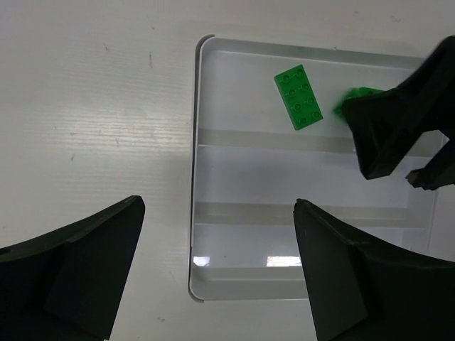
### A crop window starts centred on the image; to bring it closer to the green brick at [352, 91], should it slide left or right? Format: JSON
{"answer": "right"}

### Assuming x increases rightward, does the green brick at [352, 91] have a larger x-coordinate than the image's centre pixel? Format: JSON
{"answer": "yes"}

